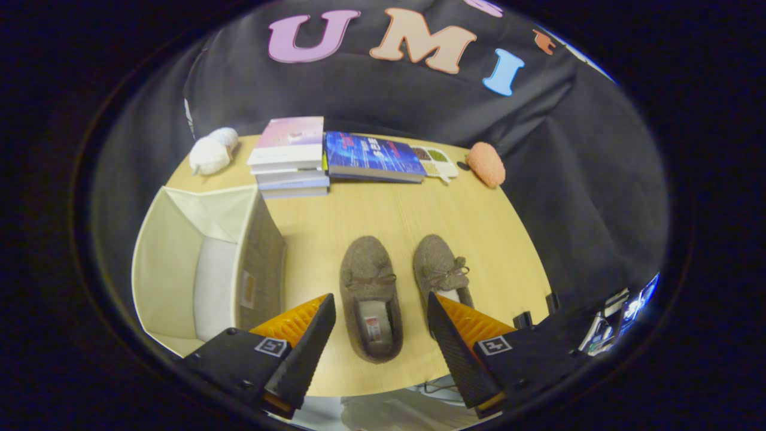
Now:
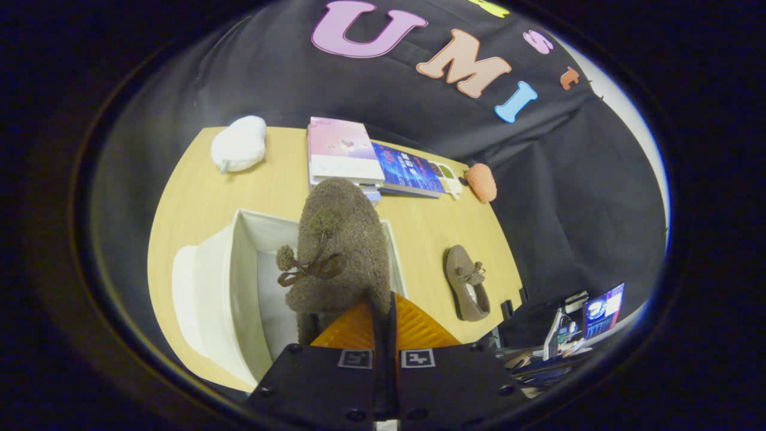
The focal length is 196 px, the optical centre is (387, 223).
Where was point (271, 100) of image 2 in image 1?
[251, 114]
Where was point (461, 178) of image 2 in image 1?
[460, 163]
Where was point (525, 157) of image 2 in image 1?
[542, 136]
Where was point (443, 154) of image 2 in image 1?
[440, 141]
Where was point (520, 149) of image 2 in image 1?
[533, 127]
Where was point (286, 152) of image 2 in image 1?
hidden
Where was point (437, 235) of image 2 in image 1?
[413, 226]
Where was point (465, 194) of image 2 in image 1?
[463, 179]
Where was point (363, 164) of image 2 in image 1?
[304, 150]
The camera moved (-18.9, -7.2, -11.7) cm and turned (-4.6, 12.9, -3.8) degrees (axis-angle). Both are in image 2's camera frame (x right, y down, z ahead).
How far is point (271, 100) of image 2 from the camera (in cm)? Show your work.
Same point in image 1: (251, 114)
Lens distortion: too large to triangulate
Depth ≈ 46.8 cm
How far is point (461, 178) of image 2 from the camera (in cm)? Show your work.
Same point in image 1: (460, 163)
Lens distortion: too large to triangulate
Depth ≈ 84.9 cm
